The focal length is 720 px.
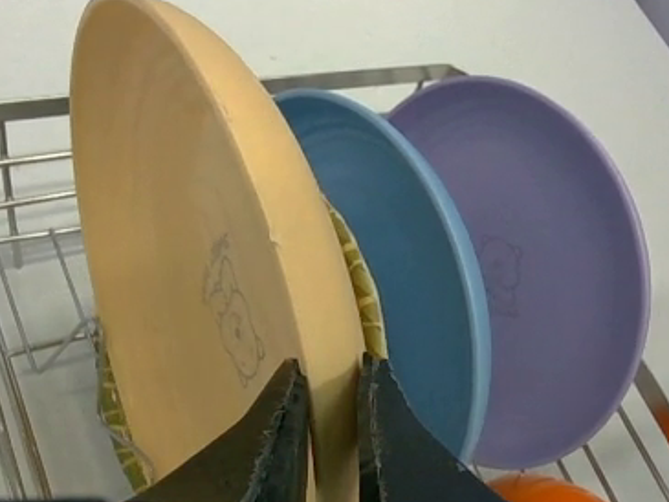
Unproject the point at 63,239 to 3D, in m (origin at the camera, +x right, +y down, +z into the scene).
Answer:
(-0.154, -0.006, 0.415)

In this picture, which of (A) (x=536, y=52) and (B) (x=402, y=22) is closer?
(B) (x=402, y=22)

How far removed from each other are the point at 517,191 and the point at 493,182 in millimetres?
14

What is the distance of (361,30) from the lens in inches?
23.51

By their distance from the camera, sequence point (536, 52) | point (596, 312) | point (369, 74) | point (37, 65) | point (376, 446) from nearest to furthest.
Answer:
point (376, 446), point (596, 312), point (369, 74), point (37, 65), point (536, 52)

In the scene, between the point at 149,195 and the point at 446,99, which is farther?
the point at 446,99

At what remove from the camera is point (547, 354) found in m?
0.344

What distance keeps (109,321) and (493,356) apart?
19.8 centimetres

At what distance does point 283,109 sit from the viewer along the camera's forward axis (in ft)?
1.035

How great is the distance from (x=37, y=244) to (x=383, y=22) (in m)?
0.349

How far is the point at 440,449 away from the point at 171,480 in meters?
0.035

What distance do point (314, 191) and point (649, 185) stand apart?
0.574 metres

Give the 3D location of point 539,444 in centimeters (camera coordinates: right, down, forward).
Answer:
(9.8, 9.3, 33.3)

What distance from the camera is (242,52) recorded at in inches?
21.10

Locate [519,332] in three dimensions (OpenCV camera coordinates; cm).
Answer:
(9.5, 4.2, 36.1)

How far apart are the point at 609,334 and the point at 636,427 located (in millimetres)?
228

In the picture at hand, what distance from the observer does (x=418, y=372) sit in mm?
277

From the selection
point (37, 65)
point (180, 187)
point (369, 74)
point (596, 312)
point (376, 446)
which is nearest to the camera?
point (376, 446)

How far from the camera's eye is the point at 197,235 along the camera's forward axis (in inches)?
8.56

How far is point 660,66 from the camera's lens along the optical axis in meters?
0.745

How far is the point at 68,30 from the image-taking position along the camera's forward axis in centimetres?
49.3

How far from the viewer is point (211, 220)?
20.7cm

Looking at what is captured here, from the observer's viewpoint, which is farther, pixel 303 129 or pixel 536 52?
pixel 536 52
